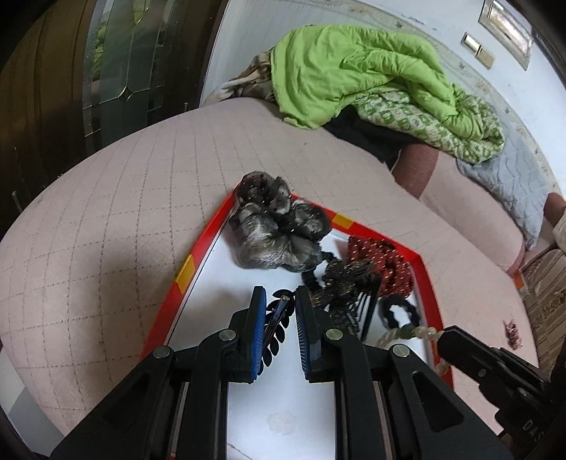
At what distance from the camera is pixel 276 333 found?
117 millimetres

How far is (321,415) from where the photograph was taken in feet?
0.379

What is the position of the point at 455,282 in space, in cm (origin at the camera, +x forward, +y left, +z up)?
(32.1, -34.4, -8.9)

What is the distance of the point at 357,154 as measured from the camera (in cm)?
51.6

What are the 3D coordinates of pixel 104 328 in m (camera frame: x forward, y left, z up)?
(0.108, 0.127, -0.066)

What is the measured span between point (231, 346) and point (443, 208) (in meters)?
0.730

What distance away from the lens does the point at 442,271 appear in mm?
323

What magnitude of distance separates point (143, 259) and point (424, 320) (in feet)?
1.006

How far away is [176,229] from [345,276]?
15.8cm

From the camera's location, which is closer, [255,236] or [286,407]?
[286,407]

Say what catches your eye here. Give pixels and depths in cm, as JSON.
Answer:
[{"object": "pink quilted bed", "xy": [106, 198], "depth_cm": 18.3}, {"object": "grey scrunchie", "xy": [276, 234], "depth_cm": 17.8}, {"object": "shallow red-rimmed tray", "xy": [202, 244], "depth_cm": 16.2}]

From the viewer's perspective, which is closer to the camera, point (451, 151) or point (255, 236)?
point (255, 236)

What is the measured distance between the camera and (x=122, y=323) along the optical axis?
117mm

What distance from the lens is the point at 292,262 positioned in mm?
182

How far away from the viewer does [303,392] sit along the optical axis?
0.125 metres

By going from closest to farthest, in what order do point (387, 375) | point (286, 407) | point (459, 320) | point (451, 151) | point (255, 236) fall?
point (387, 375) < point (286, 407) < point (255, 236) < point (459, 320) < point (451, 151)

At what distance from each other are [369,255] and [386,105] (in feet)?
1.752

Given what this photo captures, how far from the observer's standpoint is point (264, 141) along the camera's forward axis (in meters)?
0.396
